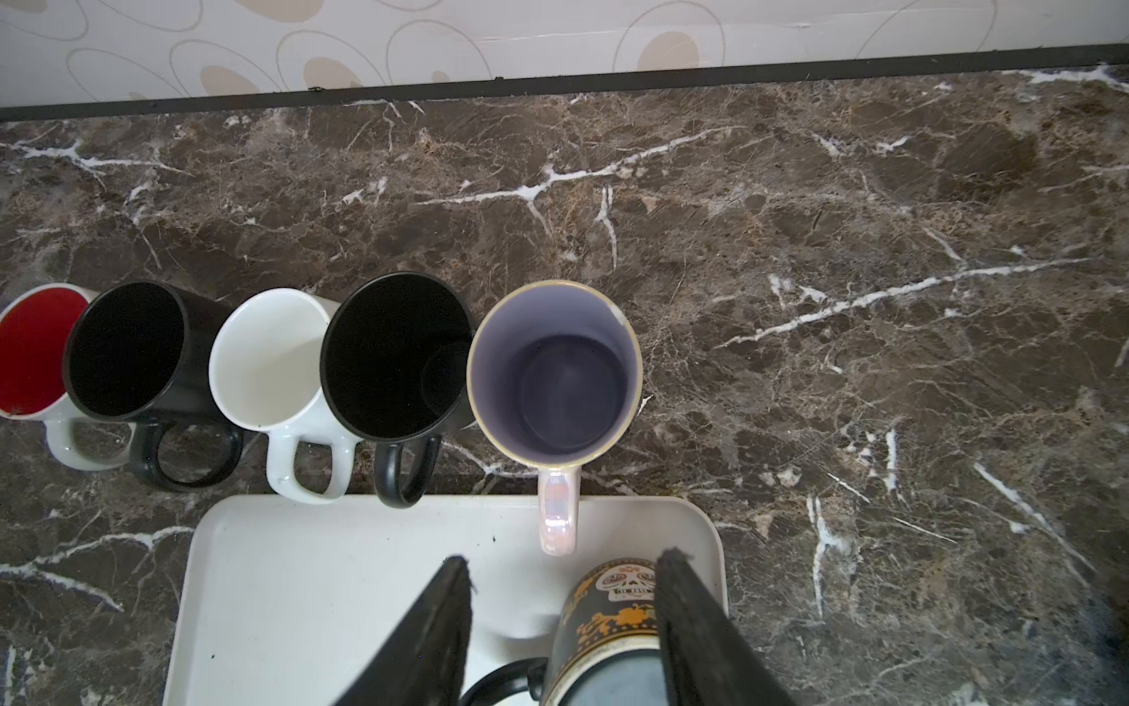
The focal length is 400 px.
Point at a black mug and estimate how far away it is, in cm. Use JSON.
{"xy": [143, 334], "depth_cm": 27.1}
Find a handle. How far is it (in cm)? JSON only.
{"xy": [386, 466], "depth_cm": 21.5}
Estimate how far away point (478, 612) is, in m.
0.275
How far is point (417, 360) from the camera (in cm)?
29.9
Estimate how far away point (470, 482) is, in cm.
29.6
